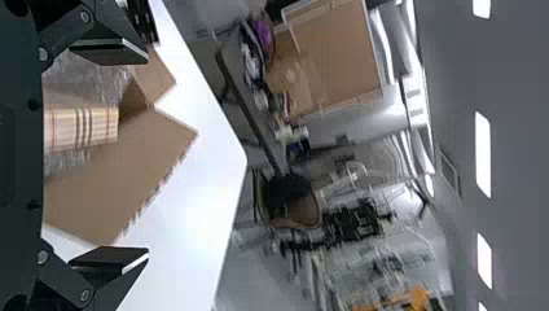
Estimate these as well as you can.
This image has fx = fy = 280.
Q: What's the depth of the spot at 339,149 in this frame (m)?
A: 5.07 meters
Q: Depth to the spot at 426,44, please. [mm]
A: 4178 millimeters
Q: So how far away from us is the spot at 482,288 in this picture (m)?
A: 5.59 meters
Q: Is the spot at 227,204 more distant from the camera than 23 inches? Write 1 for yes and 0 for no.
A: 1
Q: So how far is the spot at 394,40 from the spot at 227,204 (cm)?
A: 439 centimeters
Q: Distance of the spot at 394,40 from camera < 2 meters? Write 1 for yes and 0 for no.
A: 0
